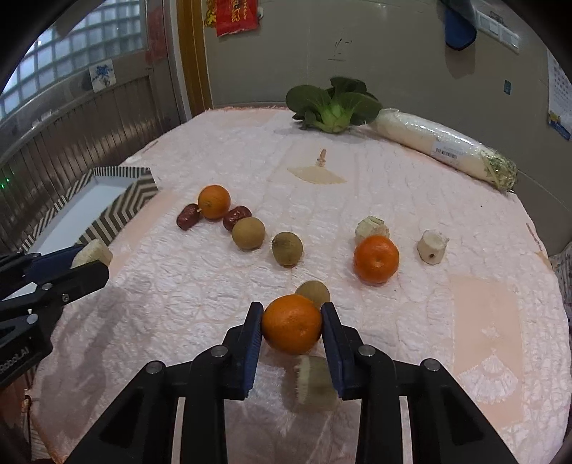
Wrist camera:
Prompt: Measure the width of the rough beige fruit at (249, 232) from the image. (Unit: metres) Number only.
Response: 0.028

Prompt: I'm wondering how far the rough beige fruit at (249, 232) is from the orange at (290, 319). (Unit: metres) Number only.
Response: 0.089

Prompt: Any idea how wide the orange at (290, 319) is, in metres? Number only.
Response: 0.031

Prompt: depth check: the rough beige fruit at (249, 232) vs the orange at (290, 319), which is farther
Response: rough beige fruit

